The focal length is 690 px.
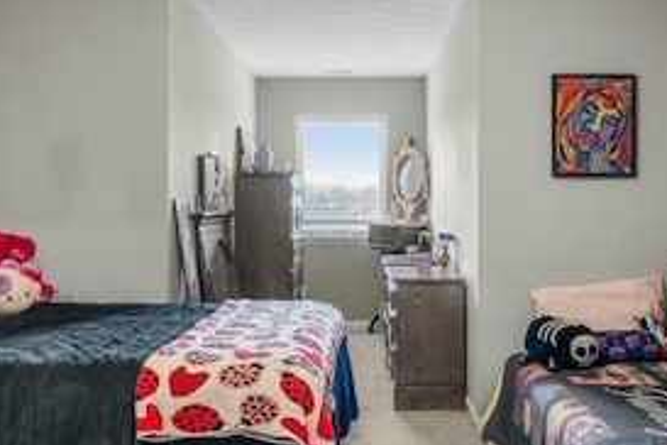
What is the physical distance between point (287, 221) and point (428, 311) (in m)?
1.83

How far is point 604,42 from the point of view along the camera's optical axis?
3.77 metres

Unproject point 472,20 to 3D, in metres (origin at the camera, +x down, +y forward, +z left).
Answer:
(-1.19, 3.97, -0.83)

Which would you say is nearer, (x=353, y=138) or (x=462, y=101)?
(x=462, y=101)

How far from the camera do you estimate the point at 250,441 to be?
2.27 m

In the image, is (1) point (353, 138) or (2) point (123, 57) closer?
(2) point (123, 57)

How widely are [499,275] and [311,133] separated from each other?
149 inches

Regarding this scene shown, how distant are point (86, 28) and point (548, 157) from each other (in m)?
2.75

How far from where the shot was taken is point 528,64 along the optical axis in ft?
12.5

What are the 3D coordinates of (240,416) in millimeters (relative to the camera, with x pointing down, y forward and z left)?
(622, 2254, 290)

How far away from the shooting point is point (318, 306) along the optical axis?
3507 millimetres

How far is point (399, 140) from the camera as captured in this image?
7.09 metres

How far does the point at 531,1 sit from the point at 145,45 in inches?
87.6

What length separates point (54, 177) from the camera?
13.3 feet

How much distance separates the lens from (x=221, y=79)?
5.44 m

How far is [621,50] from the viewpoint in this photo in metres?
3.77

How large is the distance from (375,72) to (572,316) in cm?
378

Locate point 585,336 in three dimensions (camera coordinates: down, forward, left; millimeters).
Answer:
(544, 3261, -1222)

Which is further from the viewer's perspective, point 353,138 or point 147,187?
point 353,138

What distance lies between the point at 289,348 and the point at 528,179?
1935mm

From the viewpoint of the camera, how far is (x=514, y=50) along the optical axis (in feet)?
12.5
